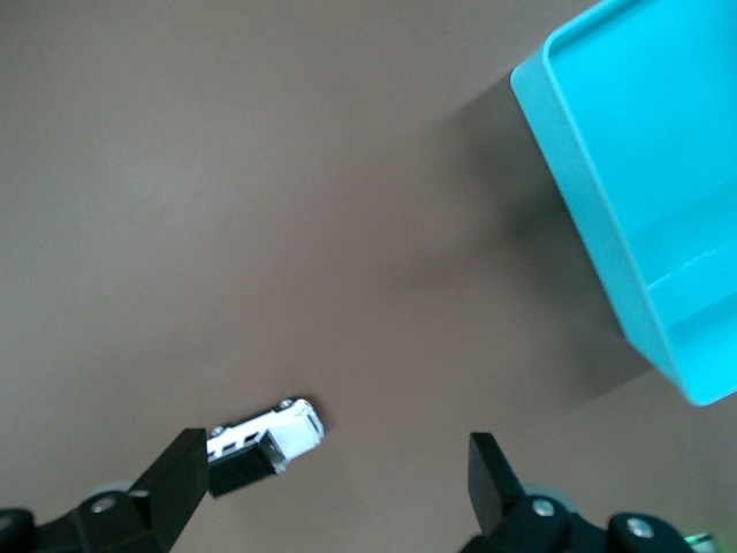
**Question:** Where does the turquoise bin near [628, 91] sit laterally compared with the fingertips?
[1] left 0.242m
[2] right 0.242m
**Answer:** 2

**Question:** Along the approach direction, how far must the gripper still advance to reach the turquoise bin?
[1] 0.251m
[2] 0.998m
[3] 0.500m
**Answer:** 1

**Question:** Using the camera on the wrist, should the hand be nudged up or down to point right at the turquoise bin?
[1] up
[2] down
**Answer:** 1

